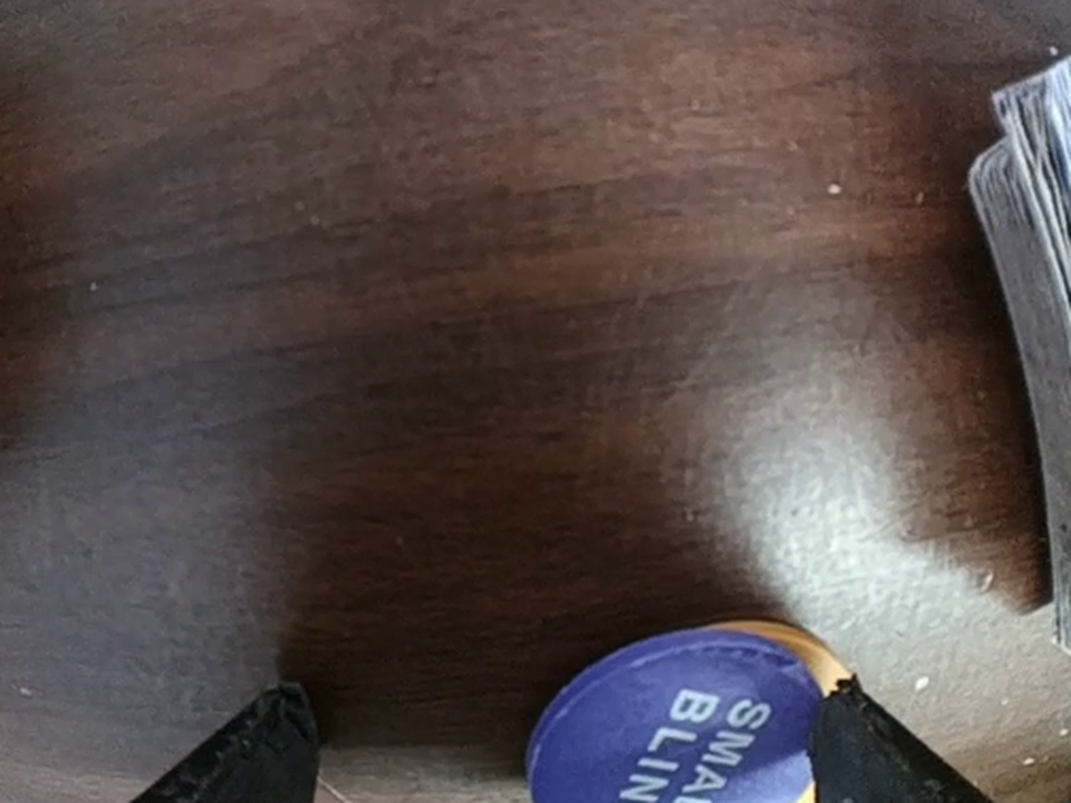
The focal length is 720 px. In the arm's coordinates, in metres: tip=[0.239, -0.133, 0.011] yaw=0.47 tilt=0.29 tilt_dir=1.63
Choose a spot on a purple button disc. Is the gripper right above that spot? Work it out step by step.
Purple button disc: at (672, 748)
Going straight down, the gripper lands at: (564, 731)
Offset right in the picture: about 0.015 m
Offset up in the picture: about -0.002 m
Picture right, in the arm's axes = (cos(yaw), sin(yaw)) = (cos(0.47), sin(0.47)) = (0.892, 0.453)
Picture up, in the arm's axes = (-sin(yaw), cos(yaw)) = (-0.453, 0.892)
Move = offset right * picture right + offset up * picture up = 0.015 * (0.892, 0.453) + (-0.002) * (-0.453, 0.892) = (0.014, 0.005) m
Target = tip + move = (0.239, -0.133) + (0.014, 0.005) = (0.253, -0.128) m
Length of the move = sqrt(0.014^2 + 0.005^2) = 0.015 m
Lined up (within 0.02 m)? 0.015 < 0.02, so yes
